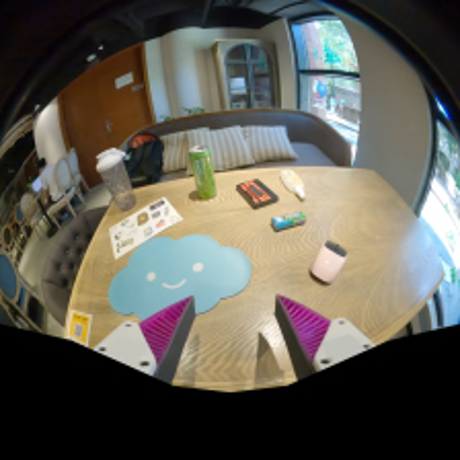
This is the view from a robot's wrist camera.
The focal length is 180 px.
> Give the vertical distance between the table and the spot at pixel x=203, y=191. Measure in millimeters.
27
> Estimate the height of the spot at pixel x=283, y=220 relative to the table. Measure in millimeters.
21
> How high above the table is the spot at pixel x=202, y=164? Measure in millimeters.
111
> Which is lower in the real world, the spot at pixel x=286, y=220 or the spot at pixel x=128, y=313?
spot at pixel x=128, y=313
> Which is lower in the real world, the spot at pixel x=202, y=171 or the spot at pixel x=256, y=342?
spot at pixel x=256, y=342
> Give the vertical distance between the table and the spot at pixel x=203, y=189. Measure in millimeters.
34
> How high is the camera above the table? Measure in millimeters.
303
